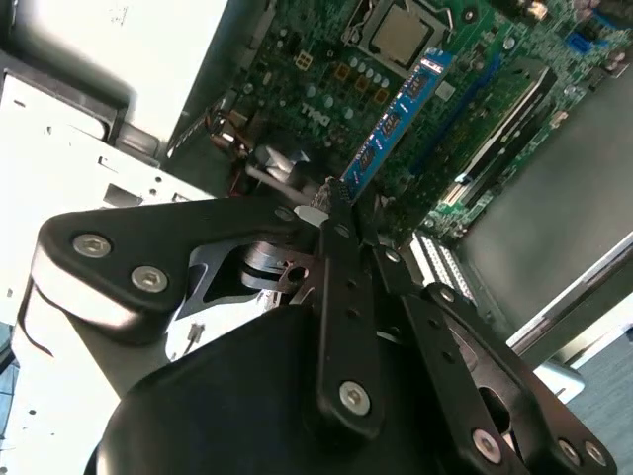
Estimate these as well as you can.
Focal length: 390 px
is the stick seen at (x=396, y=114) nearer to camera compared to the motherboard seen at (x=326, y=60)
Yes.
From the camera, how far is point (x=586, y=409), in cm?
196.4 cm.
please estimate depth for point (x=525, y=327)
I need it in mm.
242 mm.
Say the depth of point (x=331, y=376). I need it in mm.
68 mm.
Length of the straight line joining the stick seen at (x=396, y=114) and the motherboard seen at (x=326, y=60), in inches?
6.9 in.
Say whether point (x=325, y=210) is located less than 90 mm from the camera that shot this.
No.
